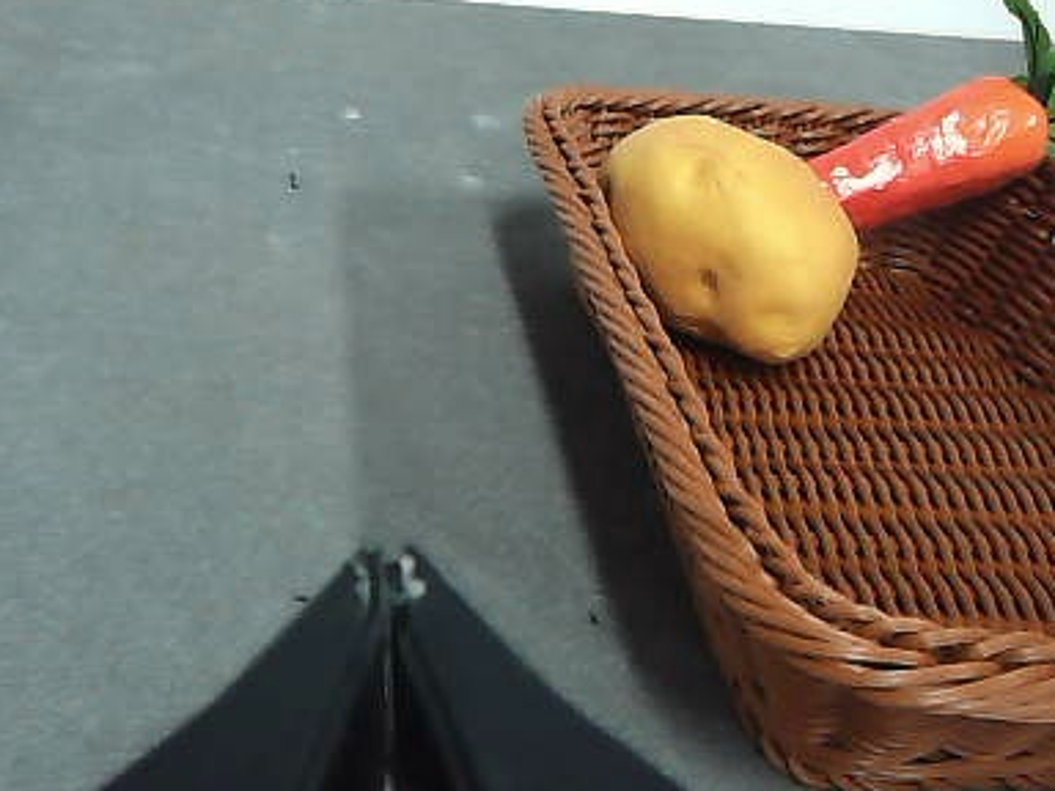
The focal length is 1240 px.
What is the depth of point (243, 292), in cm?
42.9
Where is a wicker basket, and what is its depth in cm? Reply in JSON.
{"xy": [1028, 473], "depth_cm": 37.1}
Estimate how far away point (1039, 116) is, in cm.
43.3
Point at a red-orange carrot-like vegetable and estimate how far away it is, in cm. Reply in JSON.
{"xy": [929, 146], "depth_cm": 43.5}
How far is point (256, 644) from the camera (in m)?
0.294
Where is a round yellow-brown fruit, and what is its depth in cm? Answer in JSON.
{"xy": [732, 234], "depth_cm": 37.5}
